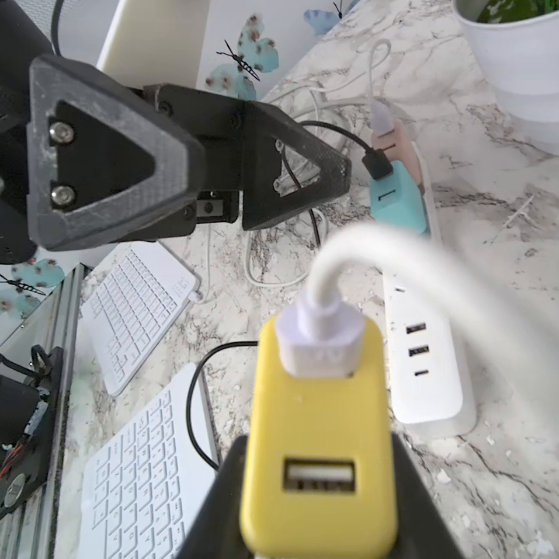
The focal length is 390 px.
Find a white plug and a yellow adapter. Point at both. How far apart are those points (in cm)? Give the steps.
White plug: at (305, 337), depth ≈ 6.8 cm
Yellow adapter: at (297, 503), depth ≈ 6.0 cm
Difference across the image ≈ 2.2 cm
Depth difference = 6.8 - 6.0 = 0.8 cm
Distance = √(difference across the image² + depth difference²) = √(2.2² + 0.8²) = 2.3 cm
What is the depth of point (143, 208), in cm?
11.3
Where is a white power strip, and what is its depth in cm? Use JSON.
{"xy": [429, 376], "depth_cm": 22.1}
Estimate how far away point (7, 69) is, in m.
0.181
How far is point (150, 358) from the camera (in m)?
0.435
